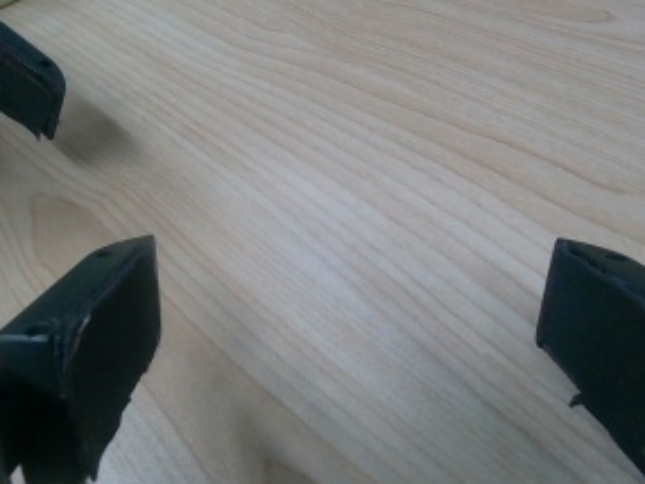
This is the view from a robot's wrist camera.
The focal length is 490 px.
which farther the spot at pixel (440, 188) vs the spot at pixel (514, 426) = the spot at pixel (440, 188)
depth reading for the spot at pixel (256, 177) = 171 mm
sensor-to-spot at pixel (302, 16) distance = 237 mm
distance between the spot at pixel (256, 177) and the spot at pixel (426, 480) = 108 mm
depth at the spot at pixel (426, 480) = 109 mm
